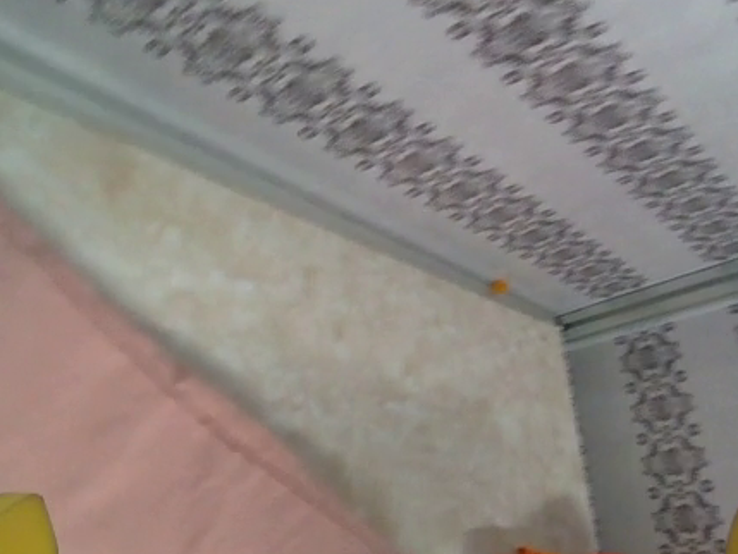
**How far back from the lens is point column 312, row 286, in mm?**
Somewhere near 494 millimetres.

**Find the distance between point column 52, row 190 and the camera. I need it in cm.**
The camera is 36.7 centimetres from point column 52, row 190.

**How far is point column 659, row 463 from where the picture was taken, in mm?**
Around 734 millimetres.

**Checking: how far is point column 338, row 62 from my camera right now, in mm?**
422 millimetres, roughly.

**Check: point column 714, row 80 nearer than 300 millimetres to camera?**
no

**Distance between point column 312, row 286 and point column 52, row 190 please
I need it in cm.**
I get 18.9 centimetres.

